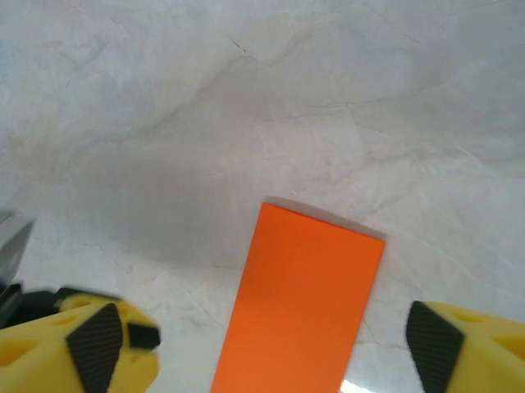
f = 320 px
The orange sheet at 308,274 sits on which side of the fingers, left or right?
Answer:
Right, as far as I can tell.
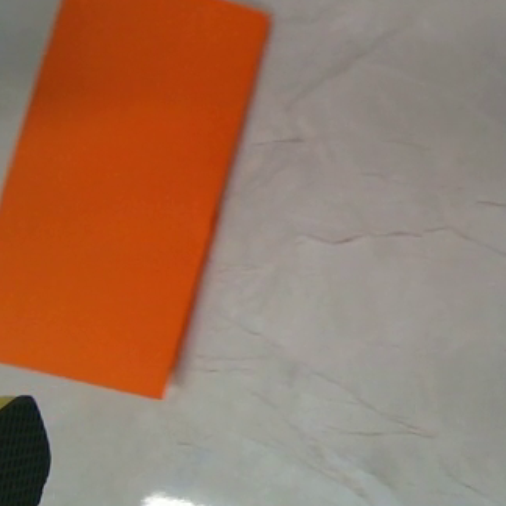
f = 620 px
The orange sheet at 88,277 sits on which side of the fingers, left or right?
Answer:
Left, as far as I can tell.
